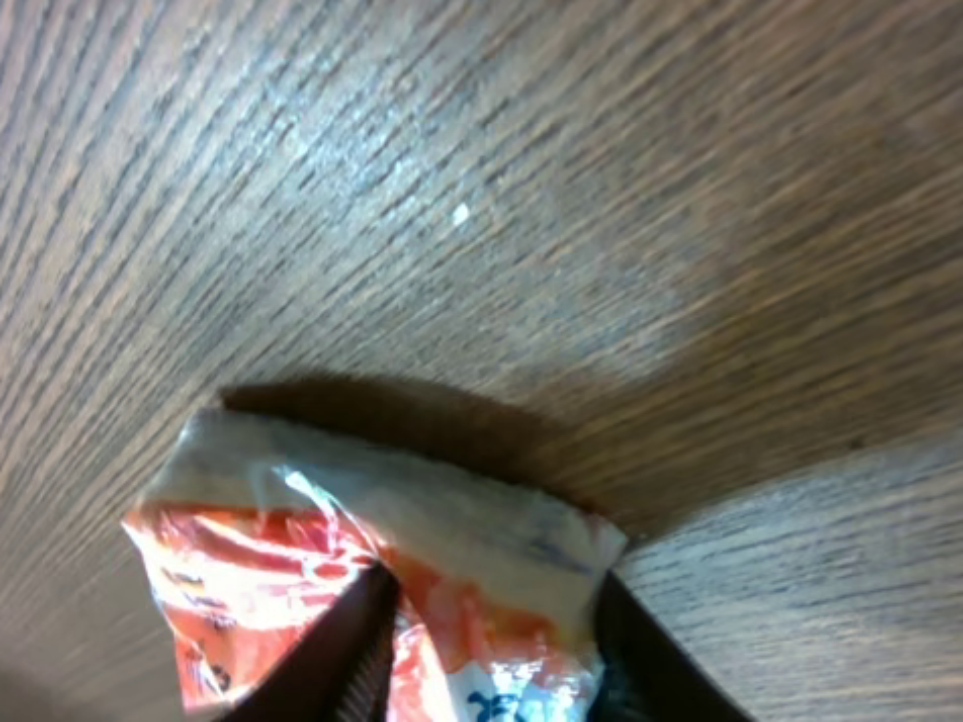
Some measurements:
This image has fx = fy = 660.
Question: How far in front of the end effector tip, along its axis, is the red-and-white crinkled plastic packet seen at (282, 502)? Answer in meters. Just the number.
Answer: 0.006

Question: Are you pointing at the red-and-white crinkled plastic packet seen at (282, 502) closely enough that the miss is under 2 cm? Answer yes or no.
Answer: no

